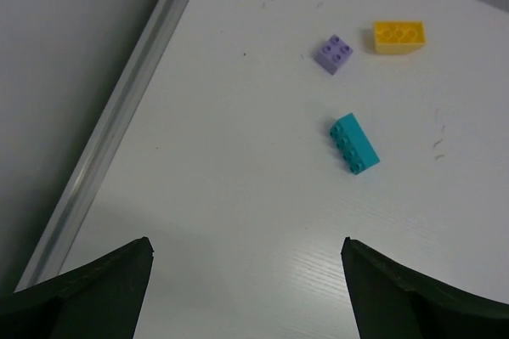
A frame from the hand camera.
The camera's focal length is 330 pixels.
A stop to keep the yellow plastic brick at (x=396, y=37) from being dragged toward the gripper should go on which side of the yellow plastic brick at (x=396, y=37), left or right, in the camera's view?
1: right
2: left
2
To move the small pale purple cube at (x=331, y=55) toward the frame edge it is already nearest, should the wrist yaw right or left?
1: right
2: left
2
